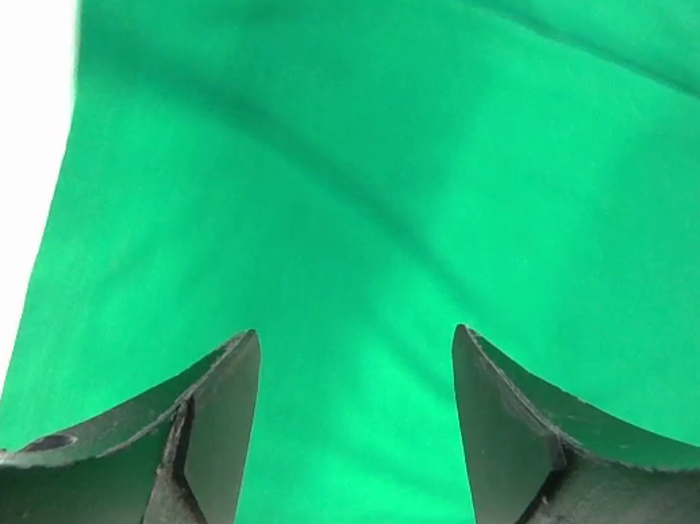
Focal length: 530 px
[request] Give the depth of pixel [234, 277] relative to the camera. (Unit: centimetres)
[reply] 26.8 centimetres
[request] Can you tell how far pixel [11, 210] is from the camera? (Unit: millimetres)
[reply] 228 millimetres
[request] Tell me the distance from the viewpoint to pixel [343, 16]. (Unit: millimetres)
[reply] 255 millimetres
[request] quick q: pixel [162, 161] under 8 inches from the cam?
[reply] no
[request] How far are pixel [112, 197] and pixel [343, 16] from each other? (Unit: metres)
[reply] 0.137 metres
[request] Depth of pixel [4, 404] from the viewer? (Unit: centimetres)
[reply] 24.6 centimetres
